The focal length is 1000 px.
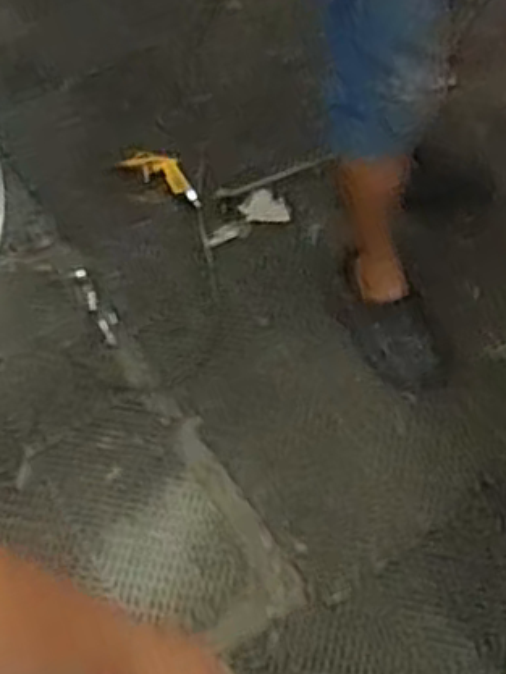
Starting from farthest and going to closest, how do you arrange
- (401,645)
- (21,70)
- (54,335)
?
(21,70), (54,335), (401,645)

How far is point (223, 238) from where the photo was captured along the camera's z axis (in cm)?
189.5

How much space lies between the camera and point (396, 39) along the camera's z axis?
1272 millimetres

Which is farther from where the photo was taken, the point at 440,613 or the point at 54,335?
the point at 54,335

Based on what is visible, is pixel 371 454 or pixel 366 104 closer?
pixel 366 104

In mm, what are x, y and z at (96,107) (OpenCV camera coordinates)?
(-321, -474, 2100)

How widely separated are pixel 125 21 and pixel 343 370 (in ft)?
3.38

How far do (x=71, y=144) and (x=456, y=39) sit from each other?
2.667 ft

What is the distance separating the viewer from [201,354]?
1776mm

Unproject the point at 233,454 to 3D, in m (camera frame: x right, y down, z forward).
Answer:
(-0.031, 0.198, 1.678)

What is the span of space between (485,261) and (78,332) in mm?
739

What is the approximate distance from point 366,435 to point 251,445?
0.637ft

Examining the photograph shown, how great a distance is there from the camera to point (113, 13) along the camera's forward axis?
7.385 feet

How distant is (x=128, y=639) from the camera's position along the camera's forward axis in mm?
627

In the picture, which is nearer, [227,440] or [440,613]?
[440,613]

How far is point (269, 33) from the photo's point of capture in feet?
6.79

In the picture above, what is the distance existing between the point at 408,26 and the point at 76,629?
3.069 ft

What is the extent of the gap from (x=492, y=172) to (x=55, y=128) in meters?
0.88

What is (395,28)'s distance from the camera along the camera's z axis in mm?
1270

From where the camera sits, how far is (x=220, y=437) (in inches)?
66.68

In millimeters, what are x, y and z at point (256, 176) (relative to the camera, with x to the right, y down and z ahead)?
(8, -311, 1946)

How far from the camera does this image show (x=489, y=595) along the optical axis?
147.9 cm

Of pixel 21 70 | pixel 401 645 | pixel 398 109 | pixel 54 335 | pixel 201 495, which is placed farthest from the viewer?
pixel 21 70
